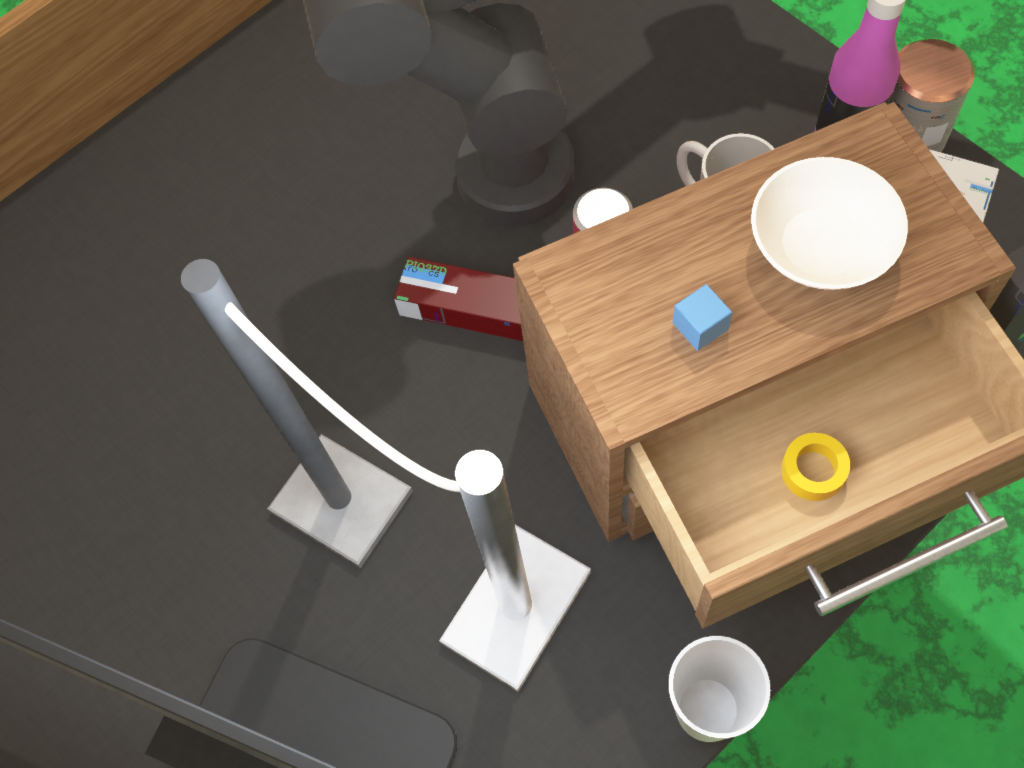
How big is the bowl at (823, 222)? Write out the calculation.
True size ≈ 11.2 cm
Edges: (752, 215), (907, 231)
Size in the image = sqrt((907 - 752)^2 + (231 - 215)^2) = 156 px
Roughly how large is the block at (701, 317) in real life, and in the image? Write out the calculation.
True size ≈ 3.7 cm
Edges: (683, 333), (721, 300)
Size in the image = sqrt((721 - 683)^2 + (333 - 300)^2) = 50 px
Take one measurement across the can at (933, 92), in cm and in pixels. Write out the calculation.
True size ≈ 6.4 cm
Edges: (898, 77), (961, 105)
Size in the image = sqrt((961 - 898)^2 + (105 - 77)^2) = 69 px
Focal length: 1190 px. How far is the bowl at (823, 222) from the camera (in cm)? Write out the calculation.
Distance from the camera = focal length * true size / size in the image = 1190 * 11.2 / 156 = 85.4 cm
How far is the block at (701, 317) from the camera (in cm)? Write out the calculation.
Distance from the camera = focal length * true size / size in the image = 1190 * 3.7 / 50 = 88.1 cm
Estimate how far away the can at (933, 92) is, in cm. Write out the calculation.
Distance from the camera = focal length * true size / size in the image = 1190 * 6.4 / 69 = 110.4 cm
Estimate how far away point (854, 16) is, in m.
2.074
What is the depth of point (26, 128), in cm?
121.9
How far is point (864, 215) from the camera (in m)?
0.907
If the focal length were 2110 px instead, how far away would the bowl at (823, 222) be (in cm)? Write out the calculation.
Distance from the camera = focal length * true size / size in the image = 2110 * 11.2 / 156 = 151.5 cm
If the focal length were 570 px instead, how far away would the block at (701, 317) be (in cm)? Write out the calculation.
Distance from the camera = focal length * true size / size in the image = 570 * 3.7 / 50 = 42.2 cm
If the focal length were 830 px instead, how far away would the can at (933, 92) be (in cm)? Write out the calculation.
Distance from the camera = focal length * true size / size in the image = 830 * 6.4 / 69 = 77.0 cm
